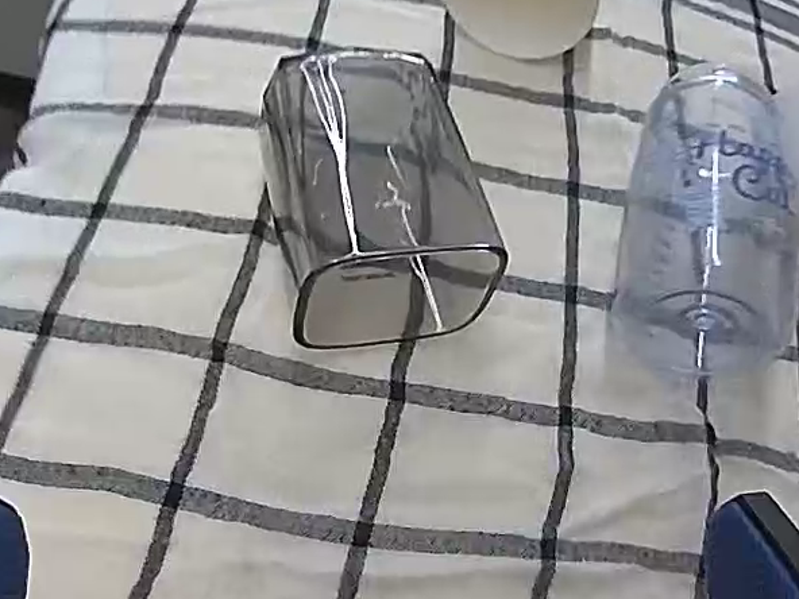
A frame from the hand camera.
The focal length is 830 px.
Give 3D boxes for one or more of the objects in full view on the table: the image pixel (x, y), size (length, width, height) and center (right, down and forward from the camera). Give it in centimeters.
1. gray glass cup: [386, 227], [8.6, 8.2, 5.6], [-0.5, -3.4, 29.1] cm

